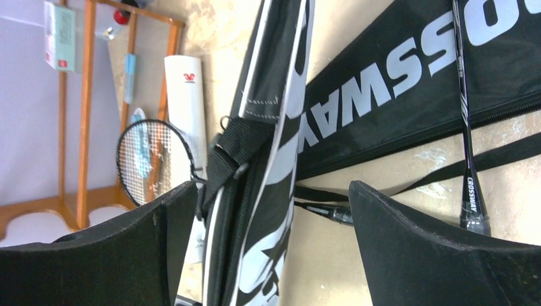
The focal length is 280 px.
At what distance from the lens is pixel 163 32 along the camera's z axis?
1.918ft

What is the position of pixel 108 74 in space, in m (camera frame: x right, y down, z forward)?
(-0.477, -0.236, 0.781)

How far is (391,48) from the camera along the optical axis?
0.317m

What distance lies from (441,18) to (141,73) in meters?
0.616

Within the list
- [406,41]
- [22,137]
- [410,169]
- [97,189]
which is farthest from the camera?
[97,189]

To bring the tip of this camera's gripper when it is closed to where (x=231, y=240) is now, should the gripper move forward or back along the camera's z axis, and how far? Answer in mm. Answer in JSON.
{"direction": "forward", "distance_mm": 42}

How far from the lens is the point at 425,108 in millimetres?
306

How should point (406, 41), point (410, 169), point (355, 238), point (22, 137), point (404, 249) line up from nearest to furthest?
1. point (404, 249)
2. point (406, 41)
3. point (410, 169)
4. point (355, 238)
5. point (22, 137)

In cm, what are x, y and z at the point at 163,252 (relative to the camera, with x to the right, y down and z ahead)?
(-4.3, 3.6, 10.5)

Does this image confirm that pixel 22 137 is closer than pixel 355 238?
No

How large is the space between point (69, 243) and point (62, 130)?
0.703 metres

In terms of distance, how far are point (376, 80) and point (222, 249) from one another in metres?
0.261

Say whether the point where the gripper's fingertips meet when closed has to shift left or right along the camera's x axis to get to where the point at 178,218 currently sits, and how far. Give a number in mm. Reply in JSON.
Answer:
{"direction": "left", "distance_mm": 41}

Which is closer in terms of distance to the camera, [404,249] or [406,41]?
[404,249]

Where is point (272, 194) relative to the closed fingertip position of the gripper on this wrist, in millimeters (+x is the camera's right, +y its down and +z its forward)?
(-1, 10, 41)

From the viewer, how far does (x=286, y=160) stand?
18.4 centimetres

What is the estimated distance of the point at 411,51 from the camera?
0.304 metres

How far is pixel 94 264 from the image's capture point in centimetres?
6.5

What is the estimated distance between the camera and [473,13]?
268 millimetres

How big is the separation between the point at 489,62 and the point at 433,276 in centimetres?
28.5

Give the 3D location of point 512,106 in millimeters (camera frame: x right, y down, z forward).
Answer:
(228, -49, 263)

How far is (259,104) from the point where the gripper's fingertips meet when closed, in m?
0.044

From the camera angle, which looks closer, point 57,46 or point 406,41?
point 406,41

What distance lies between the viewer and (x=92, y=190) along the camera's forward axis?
729 mm

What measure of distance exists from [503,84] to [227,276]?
1.011 ft

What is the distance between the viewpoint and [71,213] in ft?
2.126

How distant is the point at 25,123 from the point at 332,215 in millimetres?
741
